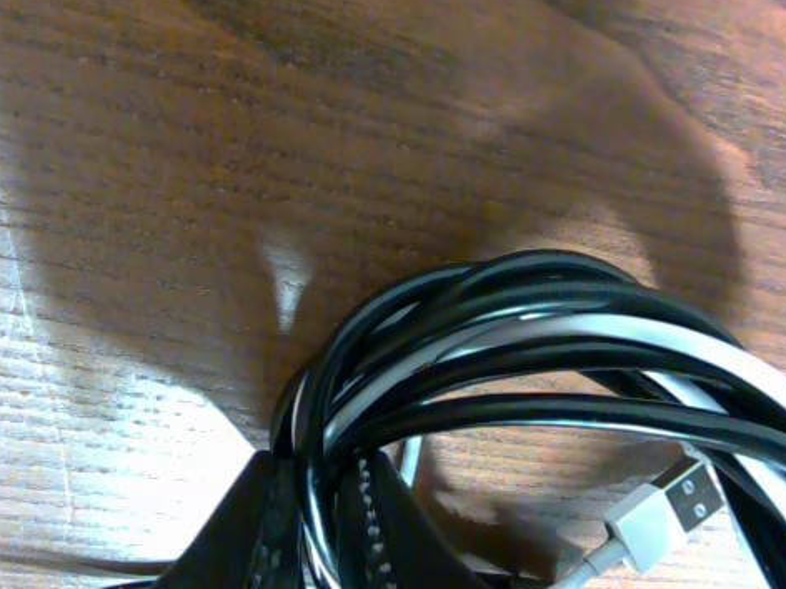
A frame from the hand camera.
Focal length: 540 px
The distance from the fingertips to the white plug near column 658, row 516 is 0.074 m.
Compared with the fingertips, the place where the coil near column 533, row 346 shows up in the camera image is higher.
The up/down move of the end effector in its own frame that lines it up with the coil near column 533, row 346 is 0.031 m up.
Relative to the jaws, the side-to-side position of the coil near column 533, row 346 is 0.031 m right.
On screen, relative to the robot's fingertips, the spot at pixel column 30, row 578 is lower.
